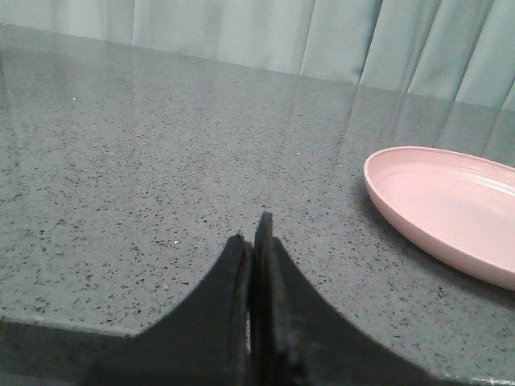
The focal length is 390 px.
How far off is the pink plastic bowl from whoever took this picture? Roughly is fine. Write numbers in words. thirty-three centimetres
